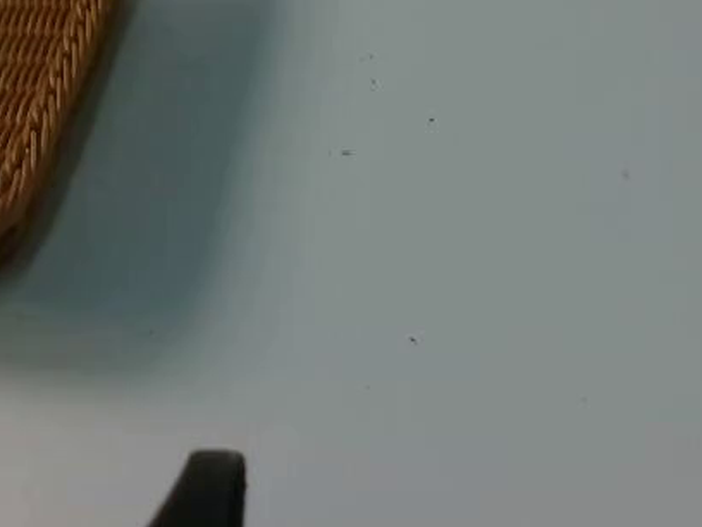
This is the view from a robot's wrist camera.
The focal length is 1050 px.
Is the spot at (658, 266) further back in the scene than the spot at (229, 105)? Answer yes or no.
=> no
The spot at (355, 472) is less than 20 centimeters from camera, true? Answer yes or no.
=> no
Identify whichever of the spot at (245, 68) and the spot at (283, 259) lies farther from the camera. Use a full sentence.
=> From the camera's viewpoint, the farther of the spot at (245, 68) and the spot at (283, 259) is the spot at (245, 68).
